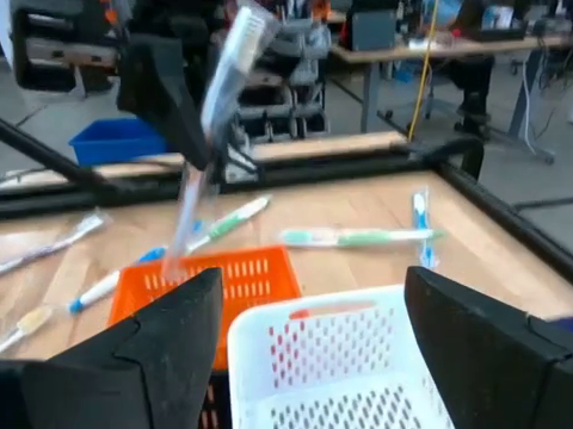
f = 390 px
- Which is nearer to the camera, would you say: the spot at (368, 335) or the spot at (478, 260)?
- the spot at (368, 335)
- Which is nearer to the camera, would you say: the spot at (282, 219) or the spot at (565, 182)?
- the spot at (282, 219)
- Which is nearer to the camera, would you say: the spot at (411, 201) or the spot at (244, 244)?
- the spot at (244, 244)
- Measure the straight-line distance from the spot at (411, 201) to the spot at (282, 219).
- 18.4 centimeters
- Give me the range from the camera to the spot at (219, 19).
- 25.1 centimeters
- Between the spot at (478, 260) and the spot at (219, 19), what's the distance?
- 36.0 centimeters
